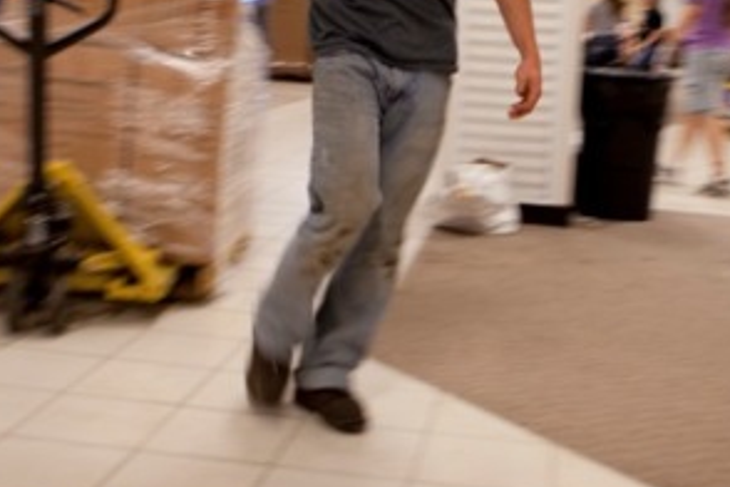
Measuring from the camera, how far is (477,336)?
319 centimetres

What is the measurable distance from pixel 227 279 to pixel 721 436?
1.91 m

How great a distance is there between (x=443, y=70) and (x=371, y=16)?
23 cm

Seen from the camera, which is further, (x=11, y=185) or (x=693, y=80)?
(x=693, y=80)

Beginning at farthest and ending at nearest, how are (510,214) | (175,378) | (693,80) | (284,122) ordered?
(284,122) → (693,80) → (510,214) → (175,378)

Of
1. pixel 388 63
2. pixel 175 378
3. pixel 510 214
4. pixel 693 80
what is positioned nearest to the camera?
pixel 388 63

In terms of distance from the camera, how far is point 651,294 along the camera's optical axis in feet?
12.3

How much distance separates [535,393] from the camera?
2.73 m

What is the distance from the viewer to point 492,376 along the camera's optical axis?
2.85 metres

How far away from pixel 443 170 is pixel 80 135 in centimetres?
239

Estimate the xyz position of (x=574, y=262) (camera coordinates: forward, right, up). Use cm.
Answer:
(419, 94, -8)

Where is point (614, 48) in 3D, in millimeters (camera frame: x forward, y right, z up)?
(7513, 2046, 1594)

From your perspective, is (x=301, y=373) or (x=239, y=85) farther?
(x=239, y=85)

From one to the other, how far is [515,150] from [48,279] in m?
2.55

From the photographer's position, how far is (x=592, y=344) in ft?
10.4

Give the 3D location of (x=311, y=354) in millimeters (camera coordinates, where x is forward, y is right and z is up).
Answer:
(2527, -125, -276)

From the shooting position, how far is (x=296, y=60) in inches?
499

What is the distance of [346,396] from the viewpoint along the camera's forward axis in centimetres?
247

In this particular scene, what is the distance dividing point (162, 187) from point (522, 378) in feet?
4.39

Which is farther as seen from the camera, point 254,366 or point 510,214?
point 510,214

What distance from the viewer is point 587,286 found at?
380 cm

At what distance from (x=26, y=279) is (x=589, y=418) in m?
1.69

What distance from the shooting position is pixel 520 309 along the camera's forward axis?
11.4 ft
